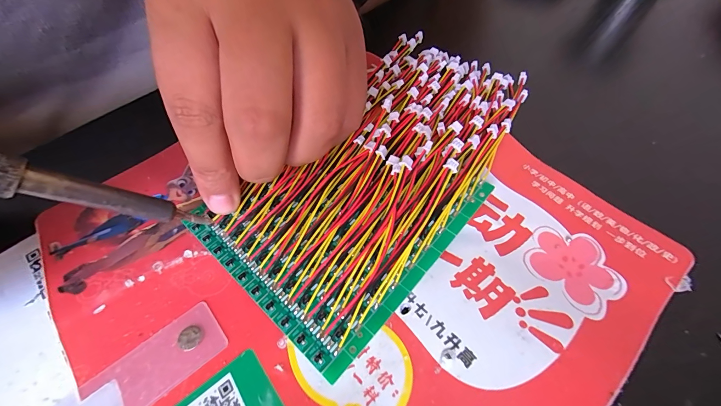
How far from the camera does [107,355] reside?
4.33 inches

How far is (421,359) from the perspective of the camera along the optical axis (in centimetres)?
10.4

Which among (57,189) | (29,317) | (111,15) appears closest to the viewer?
(57,189)

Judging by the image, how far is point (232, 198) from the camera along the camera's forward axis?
136 millimetres

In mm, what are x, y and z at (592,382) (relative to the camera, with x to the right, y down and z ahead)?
(70, 54, 96)

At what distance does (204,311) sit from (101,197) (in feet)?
0.173

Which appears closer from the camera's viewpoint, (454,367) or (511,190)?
(454,367)

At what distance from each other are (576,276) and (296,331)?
106 mm

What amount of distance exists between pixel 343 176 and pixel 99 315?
0.106 m

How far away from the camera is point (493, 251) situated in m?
0.126

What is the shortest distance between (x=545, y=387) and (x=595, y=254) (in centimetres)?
5.9

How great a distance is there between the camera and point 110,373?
0.350 feet

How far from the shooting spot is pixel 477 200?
0.442ft

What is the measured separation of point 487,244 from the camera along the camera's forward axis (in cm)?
12.8

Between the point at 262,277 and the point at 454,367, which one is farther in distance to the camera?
the point at 262,277

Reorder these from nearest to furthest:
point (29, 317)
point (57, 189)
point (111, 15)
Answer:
point (57, 189) → point (29, 317) → point (111, 15)

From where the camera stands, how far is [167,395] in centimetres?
10.3

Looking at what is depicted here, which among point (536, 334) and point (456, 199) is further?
point (456, 199)

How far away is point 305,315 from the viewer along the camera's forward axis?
4.45 inches

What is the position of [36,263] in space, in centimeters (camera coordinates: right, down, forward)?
(-13.7, 2.6, 13.4)

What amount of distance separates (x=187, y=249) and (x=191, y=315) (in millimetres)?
28

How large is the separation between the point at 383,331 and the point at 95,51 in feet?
0.773

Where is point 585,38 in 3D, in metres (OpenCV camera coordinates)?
(0.213, -0.156, 0.301)
